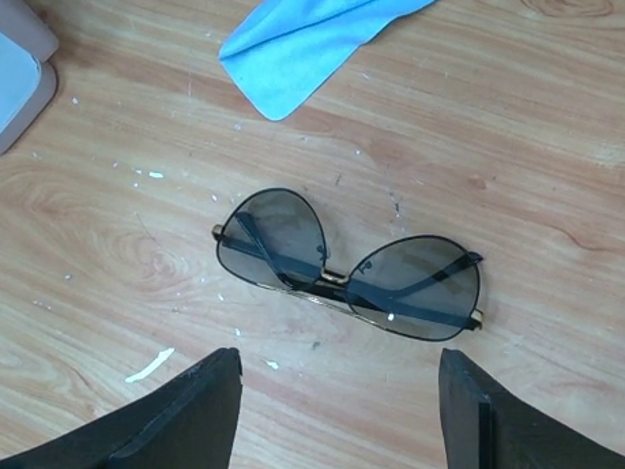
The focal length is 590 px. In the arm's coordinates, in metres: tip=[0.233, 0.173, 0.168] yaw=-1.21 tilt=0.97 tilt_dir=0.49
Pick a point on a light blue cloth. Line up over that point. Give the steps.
Light blue cloth: pixel (331, 4)
Spot straight below the gripper: (405, 351)
Error right in the image ≈ -0.036 m
Error up in the image ≈ 0.179 m
Image right, in the arm's axes = (cos(yaw), sin(yaw)) = (cos(-1.21), sin(-1.21)) = (0.353, -0.936)
Image up, in the arm's axes = (-sin(yaw), cos(yaw)) = (0.936, 0.353)
Move = error right · image right + error up · image up = -0.036 · (0.353, -0.936) + 0.179 · (0.936, 0.353) = (0.155, 0.097) m
Goal = tip + move = (0.233, 0.173) + (0.155, 0.097) = (0.388, 0.270) m
Distance to move = √(0.155² + 0.097²) = 0.183 m
Lined up before the move (within 0.02 m)? 0.183 ≥ 0.02, so no
